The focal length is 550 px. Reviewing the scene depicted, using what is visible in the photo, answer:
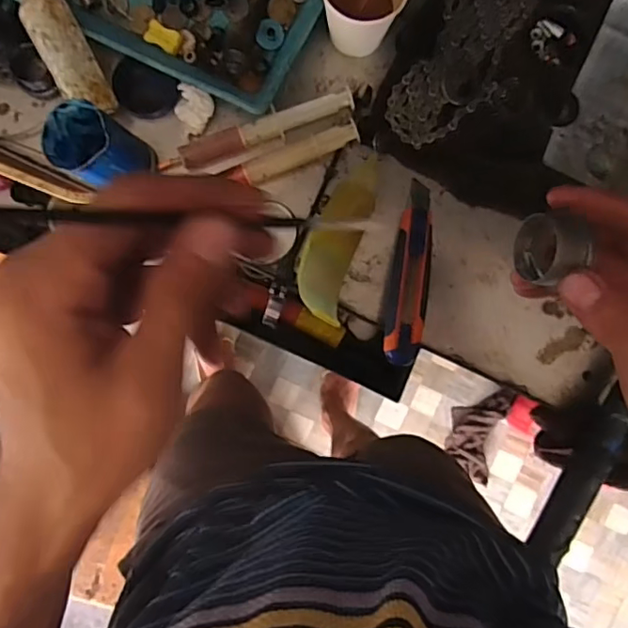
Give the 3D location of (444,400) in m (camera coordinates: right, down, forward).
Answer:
(0.340, 0.223, 1.423)

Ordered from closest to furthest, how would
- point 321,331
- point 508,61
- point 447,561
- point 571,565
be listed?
1. point 447,561
2. point 508,61
3. point 321,331
4. point 571,565

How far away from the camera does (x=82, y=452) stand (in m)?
0.18

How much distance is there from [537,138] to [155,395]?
1.467 ft

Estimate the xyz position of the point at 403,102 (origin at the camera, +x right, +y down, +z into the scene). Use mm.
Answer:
(82, -194, 492)

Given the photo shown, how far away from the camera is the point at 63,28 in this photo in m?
0.44

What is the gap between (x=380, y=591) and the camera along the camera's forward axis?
31.9cm

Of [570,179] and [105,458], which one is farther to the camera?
[570,179]

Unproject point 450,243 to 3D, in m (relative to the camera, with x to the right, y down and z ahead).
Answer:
(0.129, -0.067, 0.510)

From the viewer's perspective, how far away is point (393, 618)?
29.1 centimetres

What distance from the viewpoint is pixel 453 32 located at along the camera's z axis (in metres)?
0.48

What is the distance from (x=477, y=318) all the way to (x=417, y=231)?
0.10m

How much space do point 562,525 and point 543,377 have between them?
0.13 m

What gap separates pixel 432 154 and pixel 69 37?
32.2 cm

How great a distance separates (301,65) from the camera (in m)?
0.50

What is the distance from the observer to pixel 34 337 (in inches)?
6.77

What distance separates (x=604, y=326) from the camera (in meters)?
0.24

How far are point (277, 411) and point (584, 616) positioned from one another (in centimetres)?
96.5

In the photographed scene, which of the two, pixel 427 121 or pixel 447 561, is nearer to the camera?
pixel 447 561

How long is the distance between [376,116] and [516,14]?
157 millimetres

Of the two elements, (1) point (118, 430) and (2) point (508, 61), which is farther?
(2) point (508, 61)

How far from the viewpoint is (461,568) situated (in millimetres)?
378

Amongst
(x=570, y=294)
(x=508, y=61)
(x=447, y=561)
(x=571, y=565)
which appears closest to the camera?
(x=570, y=294)
